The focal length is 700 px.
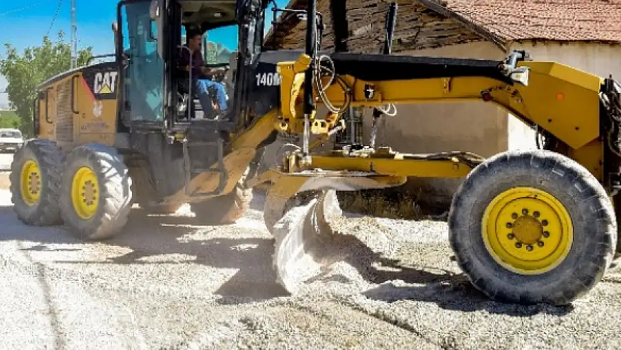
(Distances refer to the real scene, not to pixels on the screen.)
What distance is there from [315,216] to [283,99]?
125 cm

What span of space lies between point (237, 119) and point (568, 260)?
436 cm

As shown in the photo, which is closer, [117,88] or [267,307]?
[267,307]

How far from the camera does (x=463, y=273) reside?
6.23 meters

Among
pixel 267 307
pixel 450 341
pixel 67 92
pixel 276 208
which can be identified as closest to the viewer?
pixel 450 341

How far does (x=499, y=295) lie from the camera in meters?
5.35

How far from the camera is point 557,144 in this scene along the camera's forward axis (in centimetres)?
586

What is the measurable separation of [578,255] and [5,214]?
928cm

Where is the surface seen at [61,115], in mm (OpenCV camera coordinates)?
(-3759, -897, 10505)

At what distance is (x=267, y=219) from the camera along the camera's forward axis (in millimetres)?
7241

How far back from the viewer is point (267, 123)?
324 inches

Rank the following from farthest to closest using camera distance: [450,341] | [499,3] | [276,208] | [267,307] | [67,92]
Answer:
[499,3] > [67,92] > [276,208] > [267,307] > [450,341]

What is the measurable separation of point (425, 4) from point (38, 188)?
7.24 metres

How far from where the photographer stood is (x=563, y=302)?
516cm

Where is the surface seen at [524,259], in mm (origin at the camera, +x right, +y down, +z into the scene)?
(1633, 643, 5428)

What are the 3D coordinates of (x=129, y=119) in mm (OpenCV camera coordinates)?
(-2327, -718, 8966)

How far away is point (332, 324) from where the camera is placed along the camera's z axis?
494 cm

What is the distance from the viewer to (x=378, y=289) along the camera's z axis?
5778 millimetres

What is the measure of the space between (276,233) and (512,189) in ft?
6.75

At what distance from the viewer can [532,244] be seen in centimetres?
539

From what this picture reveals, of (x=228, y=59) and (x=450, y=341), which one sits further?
(x=228, y=59)

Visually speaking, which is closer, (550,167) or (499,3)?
(550,167)

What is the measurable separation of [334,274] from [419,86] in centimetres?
187
